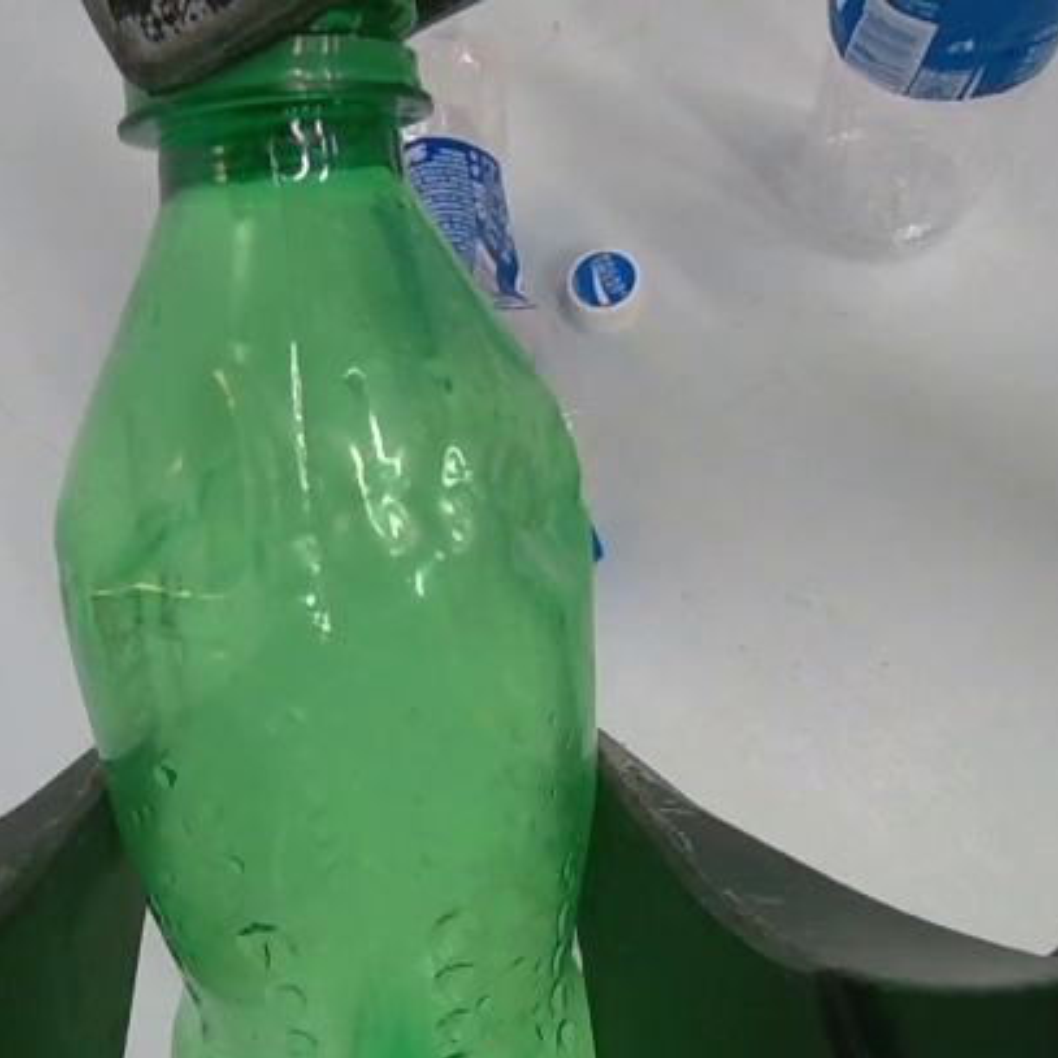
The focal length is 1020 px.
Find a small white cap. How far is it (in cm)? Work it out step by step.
Pixel: (604, 284)
Endpoints: (604, 250), (604, 331)
Size in pixels = 331 - 250 = 81 px
True size ≈ 3.2 cm
Depth = focal length × true size / size in pixels = 1020 × 3.2 / 81 = 40.3 cm
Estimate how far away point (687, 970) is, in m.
0.091
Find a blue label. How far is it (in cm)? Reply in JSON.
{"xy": [926, 50], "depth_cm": 28.7}
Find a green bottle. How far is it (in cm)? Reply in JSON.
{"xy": [326, 557], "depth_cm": 9.6}
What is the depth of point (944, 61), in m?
0.287
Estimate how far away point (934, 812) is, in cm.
34.2
